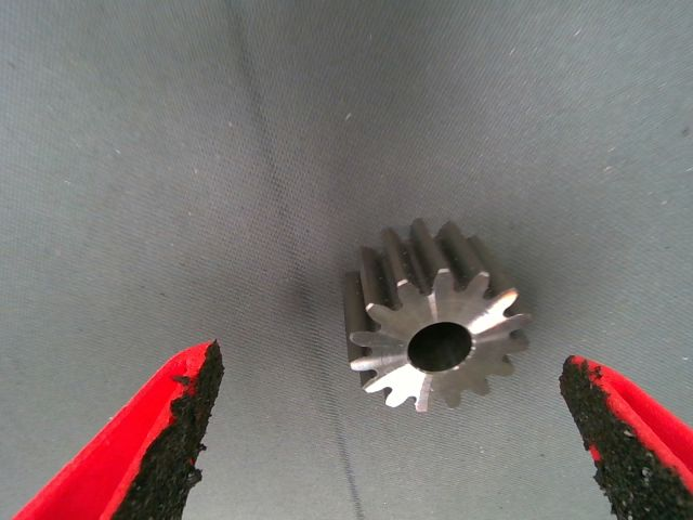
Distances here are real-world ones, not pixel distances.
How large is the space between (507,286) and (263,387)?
0.08 metres

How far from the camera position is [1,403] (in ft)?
0.42

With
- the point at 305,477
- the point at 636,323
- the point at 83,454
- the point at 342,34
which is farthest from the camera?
the point at 305,477

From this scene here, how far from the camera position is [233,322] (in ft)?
0.39

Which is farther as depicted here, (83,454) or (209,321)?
(209,321)

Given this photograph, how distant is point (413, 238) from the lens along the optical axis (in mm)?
105

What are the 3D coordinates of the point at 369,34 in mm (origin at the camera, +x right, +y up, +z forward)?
(3, 47, 85)

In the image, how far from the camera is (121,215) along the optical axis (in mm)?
100

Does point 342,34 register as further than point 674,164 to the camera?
No

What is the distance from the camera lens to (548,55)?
9.0 centimetres

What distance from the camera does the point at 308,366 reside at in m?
0.13

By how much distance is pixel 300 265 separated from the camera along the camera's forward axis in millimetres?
111

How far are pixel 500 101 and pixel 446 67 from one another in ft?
0.05

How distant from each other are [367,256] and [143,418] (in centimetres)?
5.9

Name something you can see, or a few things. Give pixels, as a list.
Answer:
- smaller gear (435, 323)

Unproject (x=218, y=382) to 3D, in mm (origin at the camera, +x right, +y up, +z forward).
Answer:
(-30, -26, 92)

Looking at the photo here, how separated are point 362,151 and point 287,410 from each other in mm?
88

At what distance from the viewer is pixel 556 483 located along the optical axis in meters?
0.17
